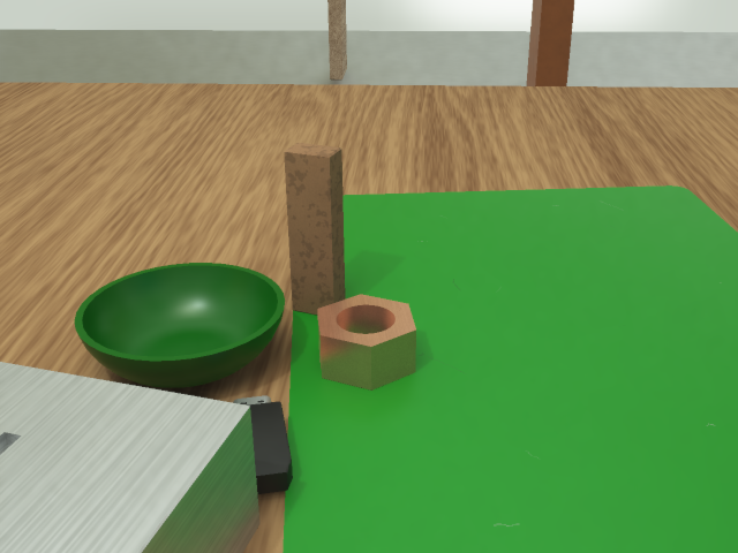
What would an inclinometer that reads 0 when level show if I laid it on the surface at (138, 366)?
approximately 73 deg
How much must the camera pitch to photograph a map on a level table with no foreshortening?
approximately 64 deg
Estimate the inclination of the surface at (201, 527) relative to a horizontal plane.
approximately 90 deg
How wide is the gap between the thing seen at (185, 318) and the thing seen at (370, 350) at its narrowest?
approximately 0.5 inches
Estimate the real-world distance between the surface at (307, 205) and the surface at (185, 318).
approximately 3.0 inches
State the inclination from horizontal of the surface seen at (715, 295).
approximately 0 deg
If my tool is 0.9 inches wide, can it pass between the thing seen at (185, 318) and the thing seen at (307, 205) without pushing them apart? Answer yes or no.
no
